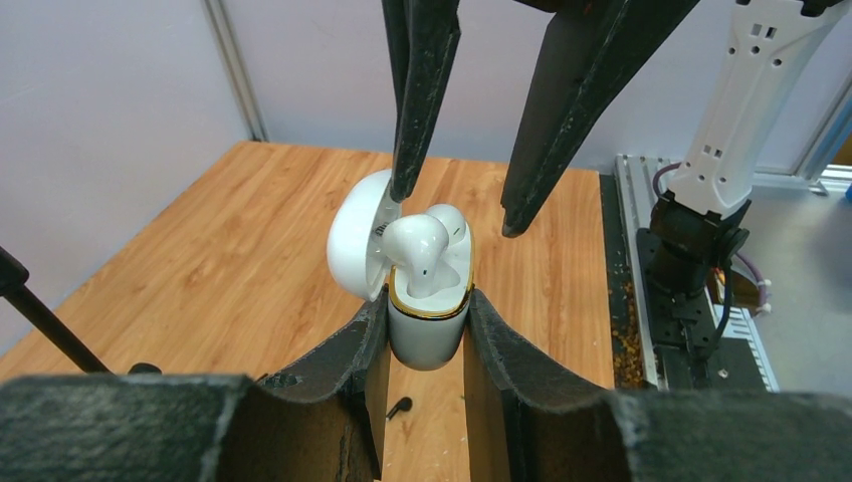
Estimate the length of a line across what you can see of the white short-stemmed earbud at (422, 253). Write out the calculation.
Real size ≈ 1.8 cm
Opposite edges: (400, 217), (435, 275)
Size in pixels = √((435 - 400)² + (275 - 217)²) = 68 px
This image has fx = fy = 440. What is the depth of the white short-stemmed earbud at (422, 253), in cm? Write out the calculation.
Depth = focal length · real size / size in pixels = 440 · 1.8 / 68 = 11.6 cm
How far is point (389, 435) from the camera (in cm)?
42.9
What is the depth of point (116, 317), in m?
0.55
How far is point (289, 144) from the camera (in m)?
0.87
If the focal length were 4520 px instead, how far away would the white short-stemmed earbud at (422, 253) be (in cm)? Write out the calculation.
Depth = focal length · real size / size in pixels = 4520 · 1.8 / 68 = 119.6 cm
